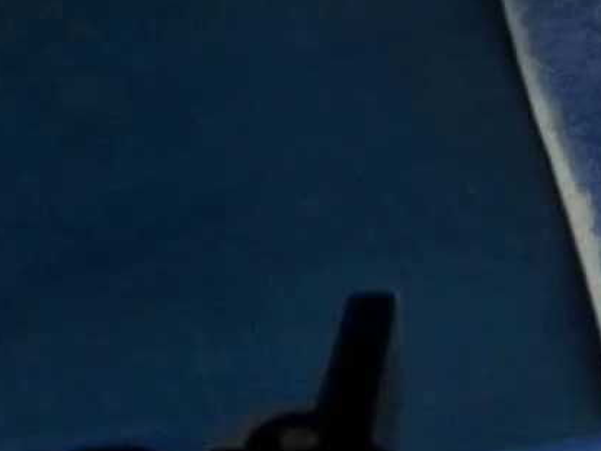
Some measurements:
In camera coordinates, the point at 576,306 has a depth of 251 millimetres.
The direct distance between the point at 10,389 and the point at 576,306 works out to 133 millimetres.
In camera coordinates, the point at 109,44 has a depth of 242 millimetres.
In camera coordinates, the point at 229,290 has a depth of 254 millimetres.
